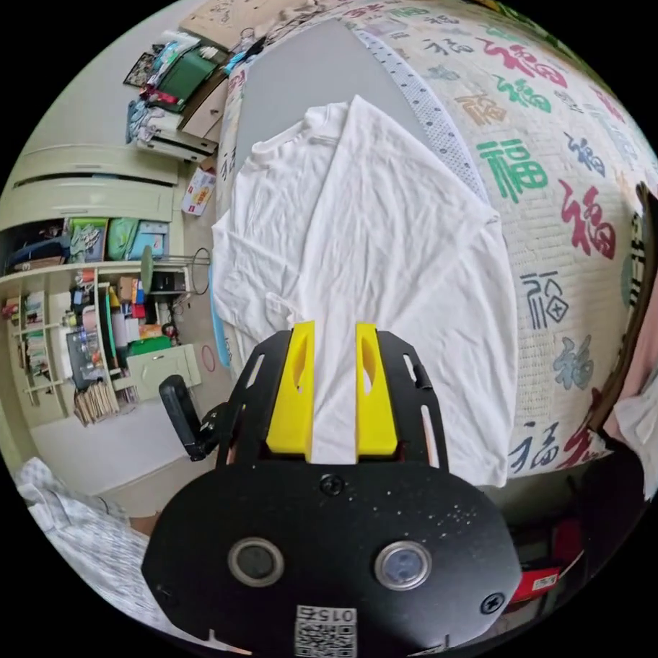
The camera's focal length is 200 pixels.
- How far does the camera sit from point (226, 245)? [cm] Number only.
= 46.6
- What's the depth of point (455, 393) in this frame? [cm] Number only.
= 25.5
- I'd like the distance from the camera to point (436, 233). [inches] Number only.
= 9.3
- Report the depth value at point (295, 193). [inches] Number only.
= 14.2
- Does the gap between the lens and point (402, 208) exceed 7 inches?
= Yes
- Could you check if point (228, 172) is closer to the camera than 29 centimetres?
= No
